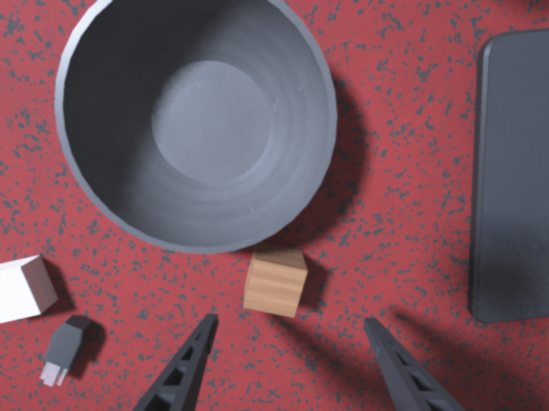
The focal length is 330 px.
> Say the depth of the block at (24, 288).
Approximately 6.6 inches
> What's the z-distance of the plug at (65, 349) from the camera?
Approximately 7.1 inches
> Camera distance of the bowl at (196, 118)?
Approximately 6.5 inches
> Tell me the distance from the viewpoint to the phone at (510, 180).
Approximately 6.9 inches
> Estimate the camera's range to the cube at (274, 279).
Approximately 6.4 inches
